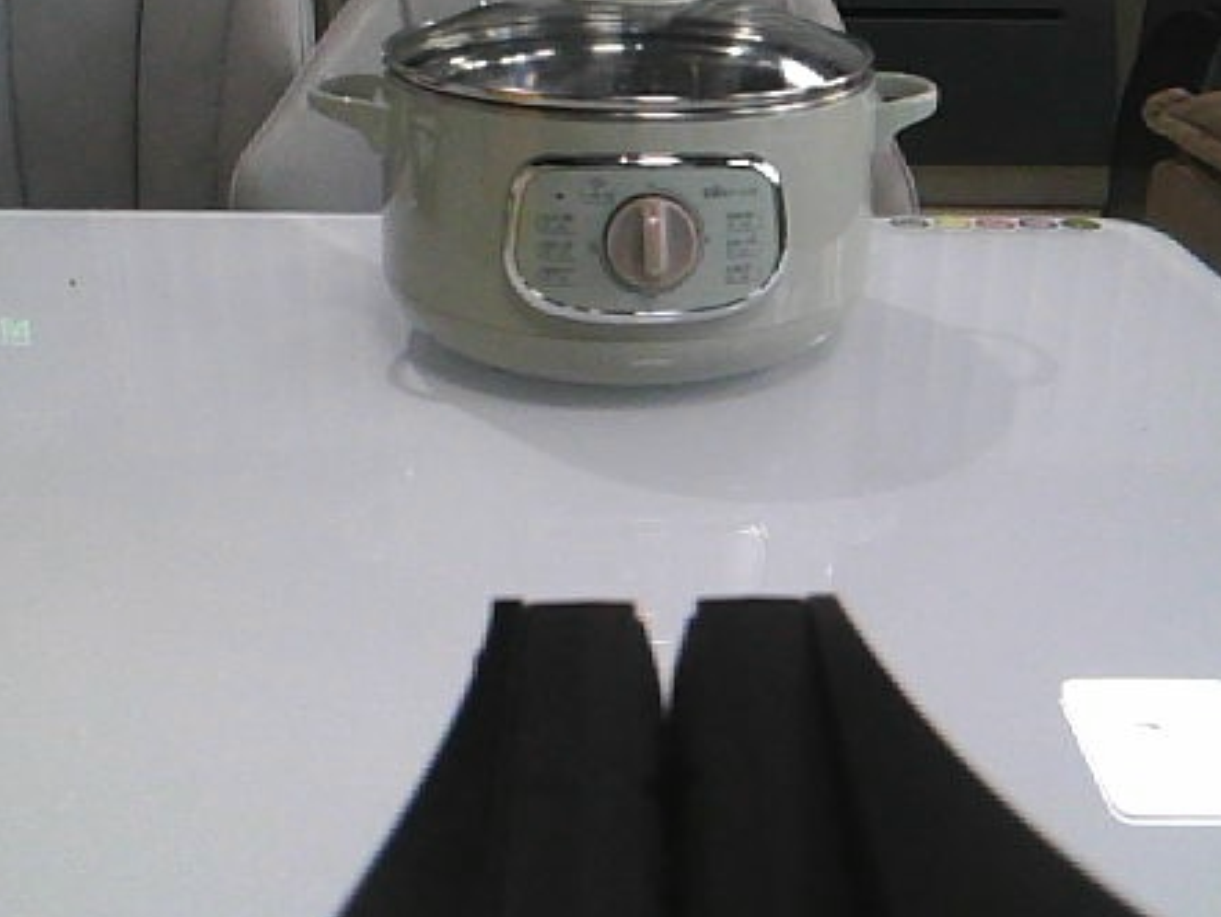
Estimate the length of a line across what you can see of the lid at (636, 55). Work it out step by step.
True size ≈ 23.3 cm
Opposite edges: (385, 55), (871, 55)
Size in the image = 871 − 385 = 486 px
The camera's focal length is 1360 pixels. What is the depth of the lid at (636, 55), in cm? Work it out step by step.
Distance from the camera = focal length × true size / size in the image = 1360 × 23.3 / 486 = 65.2 cm
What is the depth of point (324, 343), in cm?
68.8
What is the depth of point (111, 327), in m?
0.702
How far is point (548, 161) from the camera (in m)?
0.572
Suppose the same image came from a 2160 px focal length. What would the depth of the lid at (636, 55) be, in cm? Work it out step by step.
Distance from the camera = focal length × true size / size in the image = 2160 × 23.3 / 486 = 103.6 cm
